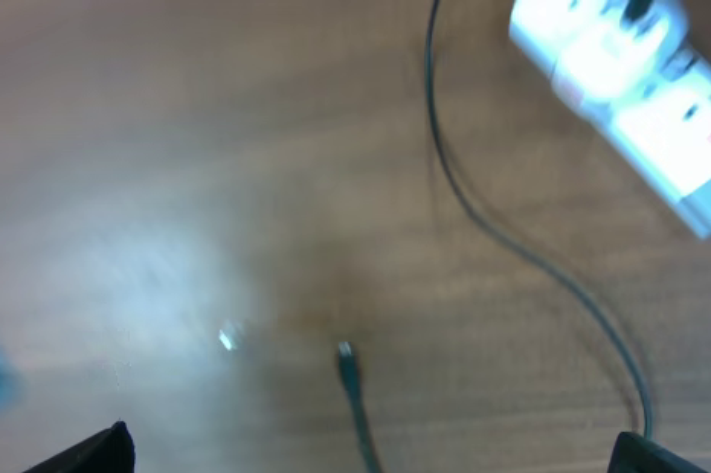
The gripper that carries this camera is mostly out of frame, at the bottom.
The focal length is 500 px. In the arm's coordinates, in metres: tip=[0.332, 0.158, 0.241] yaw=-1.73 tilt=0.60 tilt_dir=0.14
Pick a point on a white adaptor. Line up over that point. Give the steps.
White adaptor: pixel (630, 77)
Where the gripper would land: (442, 374)
Offset right in the image ≈ 0.116 m
Offset up in the image ≈ 0.180 m
Image right, in the arm's axes = (cos(yaw), sin(yaw)) = (cos(-1.73), sin(-1.73)) = (-0.159, -0.987)
Image up, in the arm's axes = (-sin(yaw), cos(yaw)) = (0.987, -0.159)
Move = offset right × image right + offset up × image up = 0.116 × (-0.159, -0.987) + 0.180 × (0.987, -0.159) = (0.159, -0.143) m
New position = tip + move = (0.332, 0.158) + (0.159, -0.143) = (0.491, 0.015) m
Distance to move = √(0.159² + (-0.143)²) = 0.214 m
Lined up already (within 0.02 m)? 0.214 ≥ 0.02, so no
